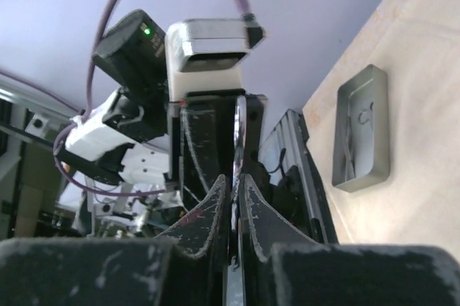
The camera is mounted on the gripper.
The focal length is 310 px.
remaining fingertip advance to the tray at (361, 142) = 22.7 cm.
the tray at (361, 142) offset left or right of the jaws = Right: 19.2 cm.
